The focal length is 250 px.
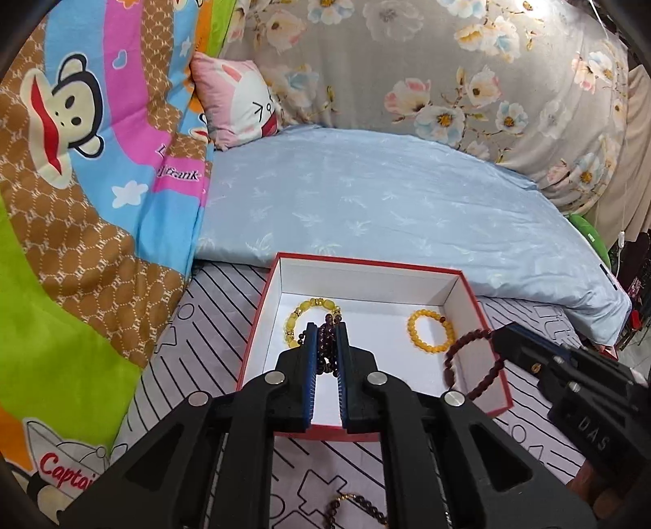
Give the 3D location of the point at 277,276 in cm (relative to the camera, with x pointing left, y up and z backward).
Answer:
(5.5, -1.5, -28.3)

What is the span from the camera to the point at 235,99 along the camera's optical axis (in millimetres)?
615

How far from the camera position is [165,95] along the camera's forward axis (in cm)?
39.7

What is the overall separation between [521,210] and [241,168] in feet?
2.767

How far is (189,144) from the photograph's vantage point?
18.63 inches

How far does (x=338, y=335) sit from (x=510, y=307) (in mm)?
366

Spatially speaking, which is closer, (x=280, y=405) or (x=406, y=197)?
(x=280, y=405)

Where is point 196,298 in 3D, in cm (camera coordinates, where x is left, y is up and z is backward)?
(16.7, -4.4, -29.2)

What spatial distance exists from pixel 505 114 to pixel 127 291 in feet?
4.292

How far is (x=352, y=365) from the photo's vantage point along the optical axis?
0.283 ft

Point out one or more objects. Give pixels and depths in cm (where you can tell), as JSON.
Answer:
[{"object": "pale blue quilt", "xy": [387, 204], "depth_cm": 46.6}, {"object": "monkey blanket", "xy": [81, 183]}, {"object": "pink pillow", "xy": [240, 106], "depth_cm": 63.8}, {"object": "red box", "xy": [468, 298], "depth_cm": 25.8}, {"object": "dark purple bracelet", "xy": [326, 346]}]

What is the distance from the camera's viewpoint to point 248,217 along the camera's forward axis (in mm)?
378

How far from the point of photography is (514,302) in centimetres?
33.3

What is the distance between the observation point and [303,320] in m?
0.286

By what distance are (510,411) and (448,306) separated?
0.168m

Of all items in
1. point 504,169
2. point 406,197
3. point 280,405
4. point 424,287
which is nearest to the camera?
point 280,405

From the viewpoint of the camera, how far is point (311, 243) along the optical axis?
0.343 metres

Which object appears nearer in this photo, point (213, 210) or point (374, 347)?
point (374, 347)
